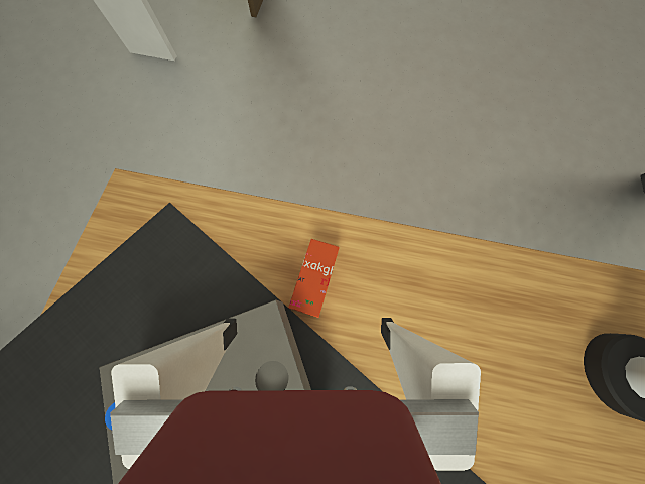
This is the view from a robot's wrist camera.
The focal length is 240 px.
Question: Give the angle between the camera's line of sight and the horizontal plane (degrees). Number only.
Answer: 73

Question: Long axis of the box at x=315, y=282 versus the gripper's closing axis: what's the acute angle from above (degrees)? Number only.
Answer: 73

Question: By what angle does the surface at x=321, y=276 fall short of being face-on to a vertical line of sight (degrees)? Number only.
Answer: 0

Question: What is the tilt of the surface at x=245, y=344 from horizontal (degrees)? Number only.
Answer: 0

